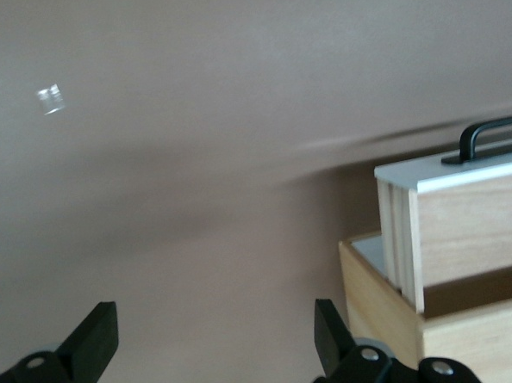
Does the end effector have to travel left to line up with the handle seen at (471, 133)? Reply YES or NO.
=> NO
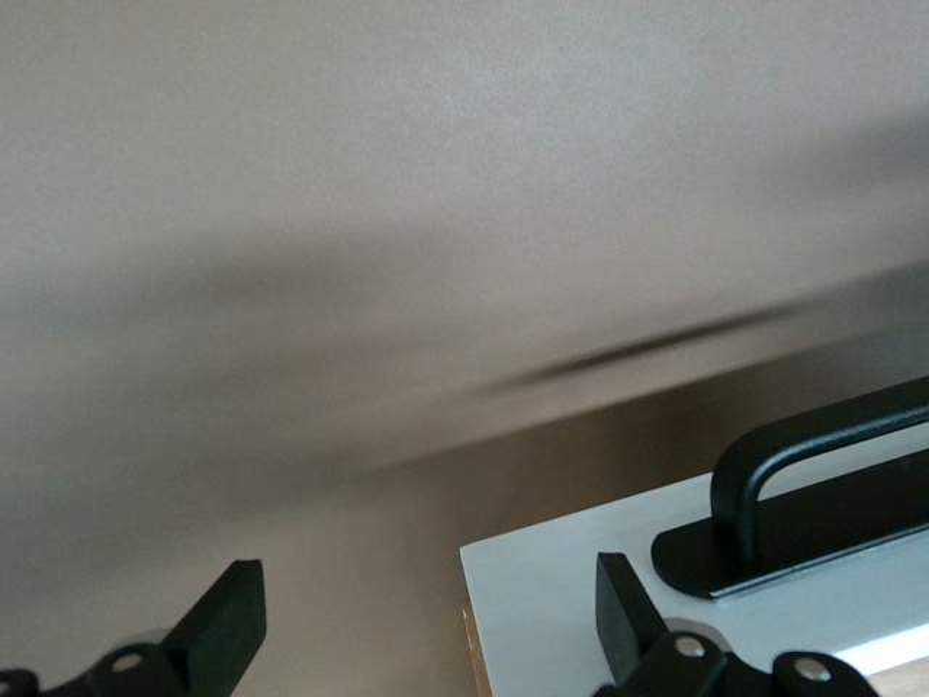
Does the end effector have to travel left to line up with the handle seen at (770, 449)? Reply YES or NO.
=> NO
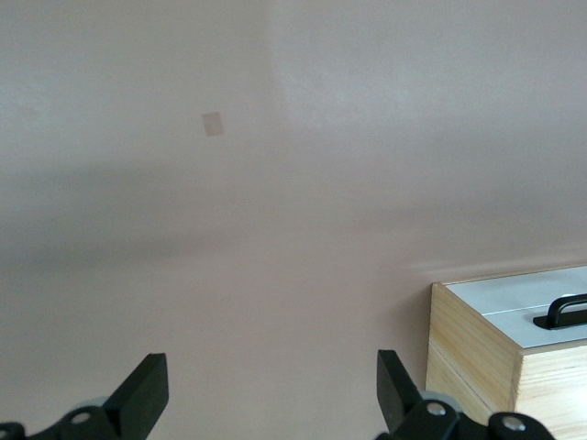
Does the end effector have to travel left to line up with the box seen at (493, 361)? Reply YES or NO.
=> NO
